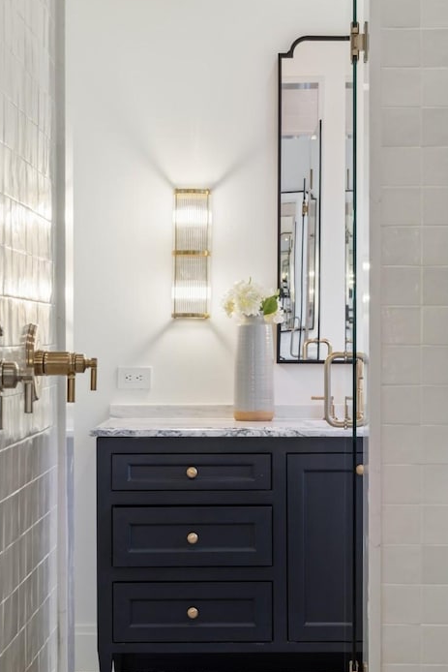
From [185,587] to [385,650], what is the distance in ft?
3.17

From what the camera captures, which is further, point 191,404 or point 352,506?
point 191,404

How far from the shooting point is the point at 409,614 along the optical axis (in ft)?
8.10

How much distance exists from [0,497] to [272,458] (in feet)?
5.07

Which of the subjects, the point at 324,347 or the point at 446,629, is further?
the point at 324,347

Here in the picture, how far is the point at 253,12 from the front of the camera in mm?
3825

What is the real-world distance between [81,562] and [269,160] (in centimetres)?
163

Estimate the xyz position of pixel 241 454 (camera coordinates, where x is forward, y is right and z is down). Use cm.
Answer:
(333, 6, 38)

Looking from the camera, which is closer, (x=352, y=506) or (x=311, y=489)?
(x=352, y=506)

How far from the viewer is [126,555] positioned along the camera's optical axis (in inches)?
129

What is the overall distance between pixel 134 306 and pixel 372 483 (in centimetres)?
160

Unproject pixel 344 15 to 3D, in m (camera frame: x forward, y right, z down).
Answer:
(3.82, 0.45, -1.18)

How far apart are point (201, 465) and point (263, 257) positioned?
2.98 feet

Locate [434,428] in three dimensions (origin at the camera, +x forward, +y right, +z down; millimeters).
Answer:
(2457, 500, 219)

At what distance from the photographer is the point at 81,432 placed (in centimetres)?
383

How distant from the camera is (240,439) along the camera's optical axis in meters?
3.33

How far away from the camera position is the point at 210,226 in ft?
12.6

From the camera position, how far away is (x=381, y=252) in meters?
2.46

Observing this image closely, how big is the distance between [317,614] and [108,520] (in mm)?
731

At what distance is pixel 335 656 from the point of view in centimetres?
344

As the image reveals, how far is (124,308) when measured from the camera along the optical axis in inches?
151
